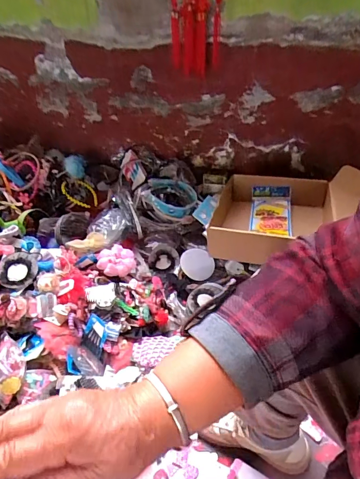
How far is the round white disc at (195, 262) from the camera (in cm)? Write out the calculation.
Edges: (179, 264), (215, 264)
Real size ≈ 9.3 cm
Size in the image = 215 - 179 = 36 px
Focal length ≈ 360 px
Distance from the camera = focal length · real size / size in the image = 360 · 9.3 / 36 = 93.0 cm
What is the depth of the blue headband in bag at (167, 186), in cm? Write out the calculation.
Edges: (142, 198), (197, 198)
Real size ≈ 16.2 cm
Size in the image = 197 - 142 = 55 px
Distance from the camera = focal length · real size / size in the image = 360 · 16.2 / 55 = 106.0 cm
